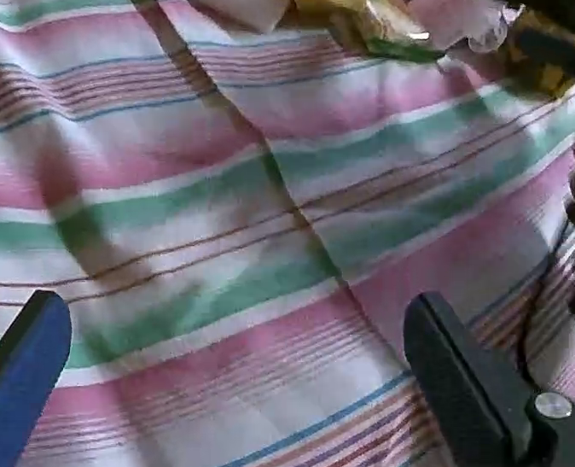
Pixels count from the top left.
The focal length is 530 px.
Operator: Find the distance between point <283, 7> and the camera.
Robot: The camera sees point <283, 7> at a depth of 27.4 cm.
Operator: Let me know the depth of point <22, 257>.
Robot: The camera is separated from point <22, 257> by 16.4 cm.
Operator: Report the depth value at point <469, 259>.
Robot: The depth at point <469, 259> is 22.7 cm.
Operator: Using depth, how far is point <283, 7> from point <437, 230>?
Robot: Point <437, 230> lies at a distance from point <283, 7> of about 14.9 cm.
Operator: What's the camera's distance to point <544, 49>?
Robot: In this image, the depth of point <544, 49> is roughly 28.3 cm.
